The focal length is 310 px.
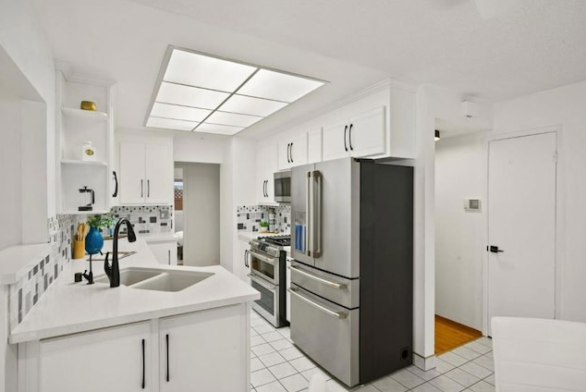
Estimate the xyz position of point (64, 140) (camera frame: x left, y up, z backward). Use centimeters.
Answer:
(163, 40, -219)

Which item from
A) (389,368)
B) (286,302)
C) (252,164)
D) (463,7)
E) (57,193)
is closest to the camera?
(463,7)

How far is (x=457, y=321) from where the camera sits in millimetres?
3521

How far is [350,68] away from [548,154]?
2.00 metres

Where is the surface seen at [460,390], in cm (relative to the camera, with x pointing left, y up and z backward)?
(-125, -145, -229)

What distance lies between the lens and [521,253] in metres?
2.95

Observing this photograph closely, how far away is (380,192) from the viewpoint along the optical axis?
95.9 inches

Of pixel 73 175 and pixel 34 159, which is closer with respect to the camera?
pixel 34 159

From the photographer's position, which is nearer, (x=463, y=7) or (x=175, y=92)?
(x=463, y=7)

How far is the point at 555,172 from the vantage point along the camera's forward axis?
2.72m

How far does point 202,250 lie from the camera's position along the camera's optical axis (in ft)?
18.4

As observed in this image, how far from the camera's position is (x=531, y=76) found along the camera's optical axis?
96.4 inches

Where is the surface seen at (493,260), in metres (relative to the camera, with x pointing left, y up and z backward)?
(-2.05, -0.66, -3.16)

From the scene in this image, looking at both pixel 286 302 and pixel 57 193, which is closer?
pixel 57 193

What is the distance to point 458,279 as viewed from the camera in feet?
11.5

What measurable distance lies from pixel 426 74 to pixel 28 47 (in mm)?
2507

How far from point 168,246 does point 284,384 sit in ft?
8.90

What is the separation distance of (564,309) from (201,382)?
299cm

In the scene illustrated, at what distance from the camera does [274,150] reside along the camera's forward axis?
4394 mm

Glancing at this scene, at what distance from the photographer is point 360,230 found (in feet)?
7.65

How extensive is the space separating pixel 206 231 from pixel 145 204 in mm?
1399

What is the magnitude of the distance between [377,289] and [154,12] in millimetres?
2334

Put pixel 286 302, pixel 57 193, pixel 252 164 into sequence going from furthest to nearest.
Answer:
pixel 252 164, pixel 286 302, pixel 57 193
